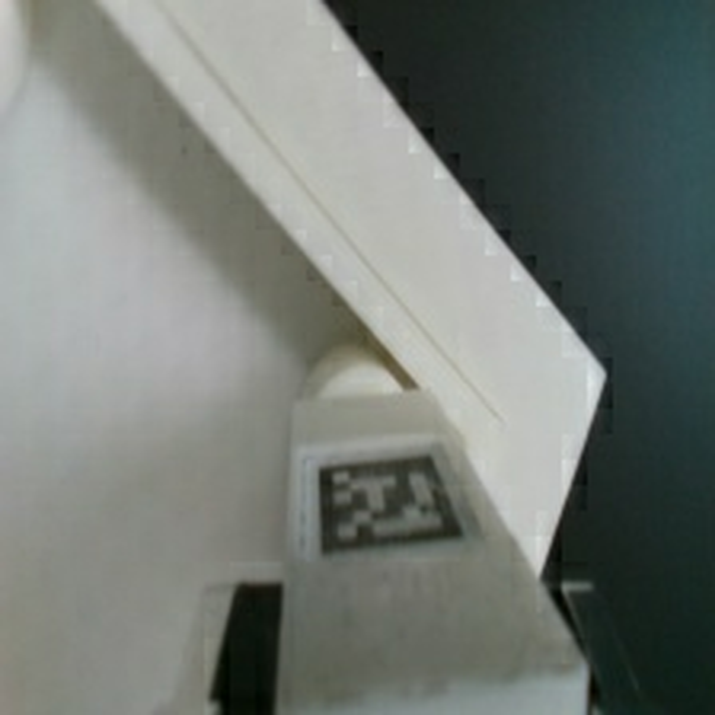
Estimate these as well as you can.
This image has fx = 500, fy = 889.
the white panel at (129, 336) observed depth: 135mm
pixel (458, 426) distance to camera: 121mm
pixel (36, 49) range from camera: 127mm
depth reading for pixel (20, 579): 135mm
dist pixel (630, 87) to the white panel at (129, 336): 151mm
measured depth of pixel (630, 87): 153mm
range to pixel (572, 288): 154mm
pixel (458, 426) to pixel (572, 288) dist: 57mm
